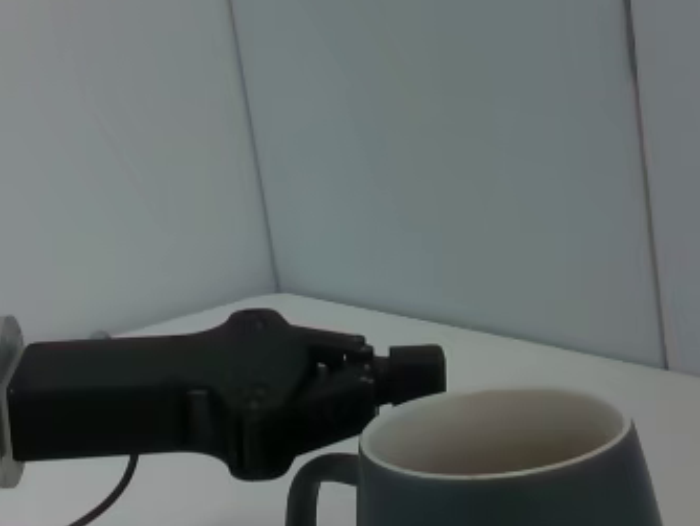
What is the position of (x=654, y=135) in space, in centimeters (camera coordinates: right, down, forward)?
(15.7, -6.6, 66.1)

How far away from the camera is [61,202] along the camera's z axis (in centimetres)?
91.6

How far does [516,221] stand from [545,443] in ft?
1.18

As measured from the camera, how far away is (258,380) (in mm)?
435

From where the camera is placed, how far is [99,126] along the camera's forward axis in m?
0.93

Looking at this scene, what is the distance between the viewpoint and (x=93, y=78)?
3.013 ft

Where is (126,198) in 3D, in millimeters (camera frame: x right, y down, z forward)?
(-167, -49, 943)

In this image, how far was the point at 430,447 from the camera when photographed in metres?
0.41

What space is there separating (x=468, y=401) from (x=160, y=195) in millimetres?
573

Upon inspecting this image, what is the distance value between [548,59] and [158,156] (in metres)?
0.36

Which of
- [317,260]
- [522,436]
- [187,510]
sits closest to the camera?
[522,436]

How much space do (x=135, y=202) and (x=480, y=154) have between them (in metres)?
0.30

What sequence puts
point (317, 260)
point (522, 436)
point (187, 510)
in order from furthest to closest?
point (317, 260) > point (187, 510) > point (522, 436)

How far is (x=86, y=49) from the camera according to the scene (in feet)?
3.00

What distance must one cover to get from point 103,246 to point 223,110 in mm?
142

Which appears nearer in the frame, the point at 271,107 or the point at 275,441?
the point at 275,441

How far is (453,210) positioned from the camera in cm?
80.6

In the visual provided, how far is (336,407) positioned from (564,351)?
339 millimetres

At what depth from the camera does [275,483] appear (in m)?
0.61

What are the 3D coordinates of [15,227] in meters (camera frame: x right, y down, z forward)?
(-0.239, -0.025, 0.898)

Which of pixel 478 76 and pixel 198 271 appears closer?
pixel 478 76

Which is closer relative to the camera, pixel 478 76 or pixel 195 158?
pixel 478 76

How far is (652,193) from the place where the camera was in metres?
0.67
